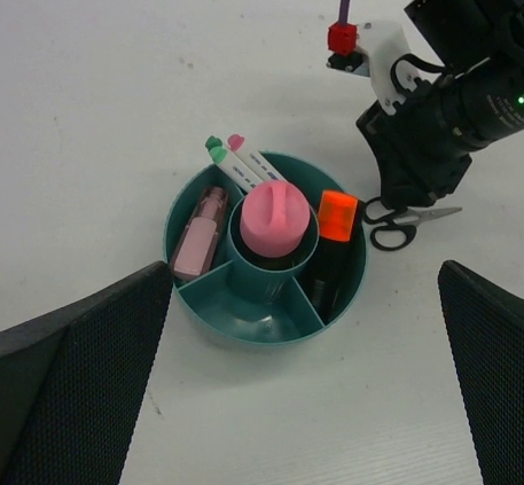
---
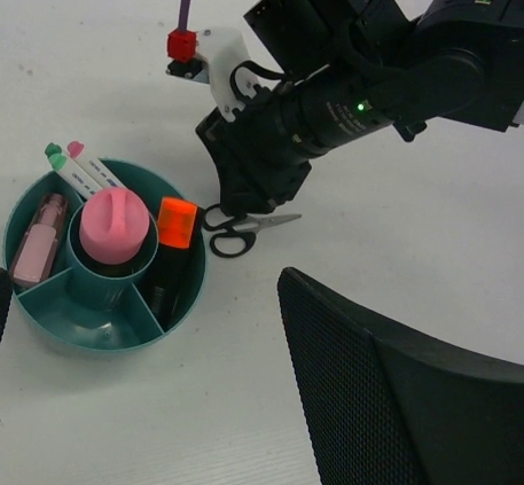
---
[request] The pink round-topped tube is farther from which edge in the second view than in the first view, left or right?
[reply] Right.
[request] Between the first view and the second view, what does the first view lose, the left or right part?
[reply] Right.
